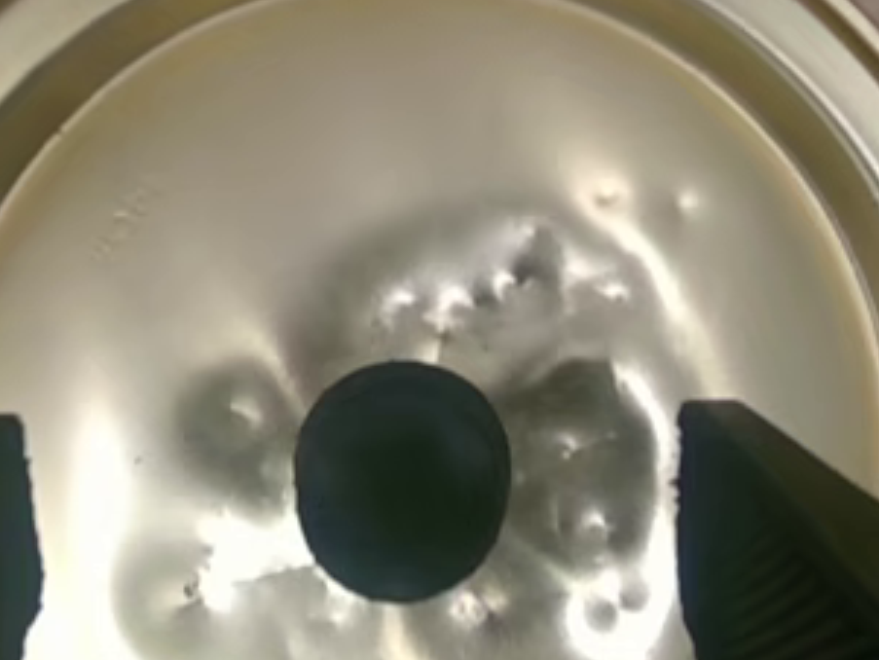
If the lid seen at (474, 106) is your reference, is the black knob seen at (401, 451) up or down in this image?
down
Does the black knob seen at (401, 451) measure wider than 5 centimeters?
no
